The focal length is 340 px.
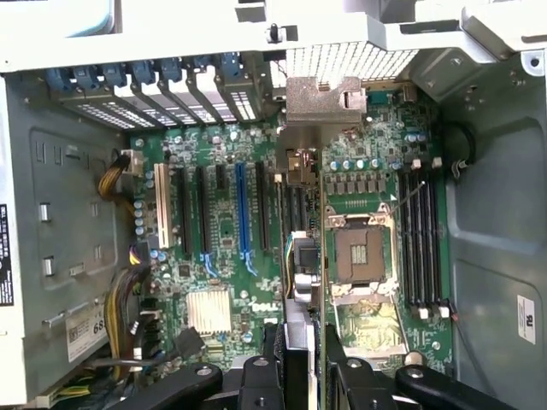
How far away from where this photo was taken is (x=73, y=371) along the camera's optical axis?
0.31 meters

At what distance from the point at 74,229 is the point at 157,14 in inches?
9.94

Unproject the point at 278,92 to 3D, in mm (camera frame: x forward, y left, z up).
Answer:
(316, -5, 109)

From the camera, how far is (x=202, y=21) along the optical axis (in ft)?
1.19

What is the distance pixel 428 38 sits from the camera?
0.679 ft

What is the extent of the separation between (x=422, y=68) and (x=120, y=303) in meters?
0.31

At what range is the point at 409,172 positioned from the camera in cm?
33.4

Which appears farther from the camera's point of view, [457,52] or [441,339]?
[441,339]

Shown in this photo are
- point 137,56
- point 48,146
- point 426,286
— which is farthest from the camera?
point 426,286

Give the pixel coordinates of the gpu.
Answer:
[301, 265]

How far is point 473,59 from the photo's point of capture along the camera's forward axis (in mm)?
206

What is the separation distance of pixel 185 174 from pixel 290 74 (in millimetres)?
147

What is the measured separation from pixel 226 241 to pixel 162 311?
102mm

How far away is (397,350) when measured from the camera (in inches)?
11.78

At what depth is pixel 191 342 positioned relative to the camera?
0.30 m

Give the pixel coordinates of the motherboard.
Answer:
(213,231)

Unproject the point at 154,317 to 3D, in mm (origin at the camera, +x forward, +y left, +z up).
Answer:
(347, 123, -112)

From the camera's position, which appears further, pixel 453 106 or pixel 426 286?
pixel 426 286

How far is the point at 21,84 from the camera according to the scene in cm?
22.0
